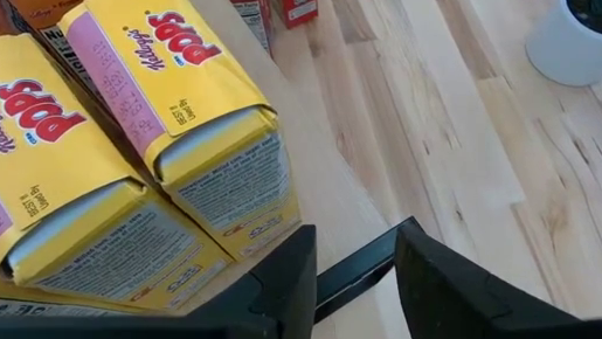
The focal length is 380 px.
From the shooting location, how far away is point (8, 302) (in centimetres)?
11.0

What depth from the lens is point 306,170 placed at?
231 millimetres

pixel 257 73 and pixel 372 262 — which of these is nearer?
pixel 372 262

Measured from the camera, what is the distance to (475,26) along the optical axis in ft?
1.55

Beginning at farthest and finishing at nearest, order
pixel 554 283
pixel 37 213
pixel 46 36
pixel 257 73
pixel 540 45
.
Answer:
pixel 540 45 → pixel 554 283 → pixel 257 73 → pixel 46 36 → pixel 37 213

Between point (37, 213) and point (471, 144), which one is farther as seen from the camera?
point (471, 144)

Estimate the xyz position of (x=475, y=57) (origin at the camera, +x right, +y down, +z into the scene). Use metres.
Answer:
(0.212, -0.136, 0.451)

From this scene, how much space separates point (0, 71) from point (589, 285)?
44.6 centimetres

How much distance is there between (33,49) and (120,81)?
3.5 centimetres

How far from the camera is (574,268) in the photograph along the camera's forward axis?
347 millimetres

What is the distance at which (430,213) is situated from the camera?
0.37 meters

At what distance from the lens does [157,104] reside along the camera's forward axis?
104 millimetres

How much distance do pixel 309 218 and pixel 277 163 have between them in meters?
0.10

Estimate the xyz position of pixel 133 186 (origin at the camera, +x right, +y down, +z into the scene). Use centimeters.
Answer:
(-4.5, 0.5, 10.5)

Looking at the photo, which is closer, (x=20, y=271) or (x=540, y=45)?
(x=20, y=271)

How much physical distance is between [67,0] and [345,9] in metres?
0.41

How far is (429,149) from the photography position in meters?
0.40

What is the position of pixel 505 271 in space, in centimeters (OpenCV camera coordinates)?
(19.5, 9.7, 34.8)

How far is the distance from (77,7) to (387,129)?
33.7cm

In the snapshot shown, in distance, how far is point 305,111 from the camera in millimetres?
247

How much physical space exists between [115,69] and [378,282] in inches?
11.57

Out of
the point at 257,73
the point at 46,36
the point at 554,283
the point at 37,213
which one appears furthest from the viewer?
the point at 554,283

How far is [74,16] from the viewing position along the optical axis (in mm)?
121
